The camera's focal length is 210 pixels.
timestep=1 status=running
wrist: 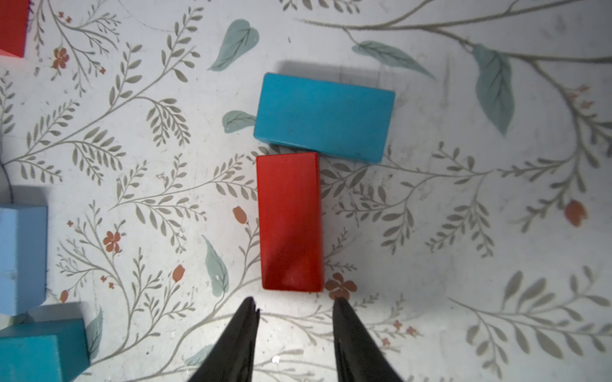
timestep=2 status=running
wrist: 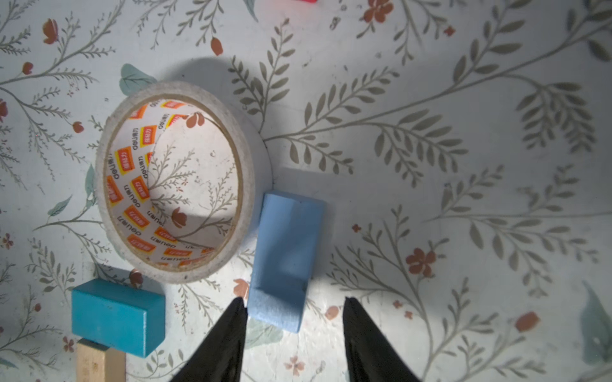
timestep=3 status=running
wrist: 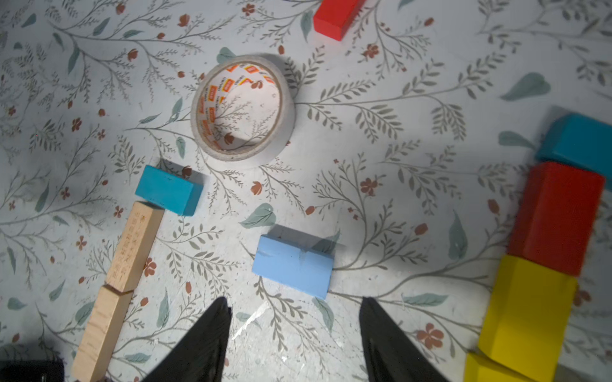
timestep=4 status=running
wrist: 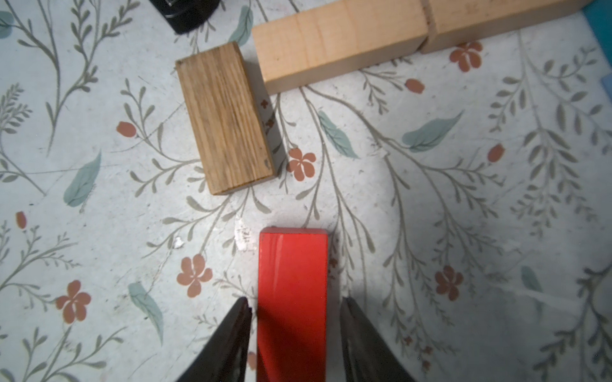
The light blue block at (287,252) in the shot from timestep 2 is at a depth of 10.2 cm.
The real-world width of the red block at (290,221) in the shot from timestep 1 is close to 2.9 cm.
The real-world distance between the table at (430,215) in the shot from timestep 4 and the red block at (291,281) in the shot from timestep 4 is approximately 7.4 cm.
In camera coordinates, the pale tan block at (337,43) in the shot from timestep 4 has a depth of 9.6 cm.
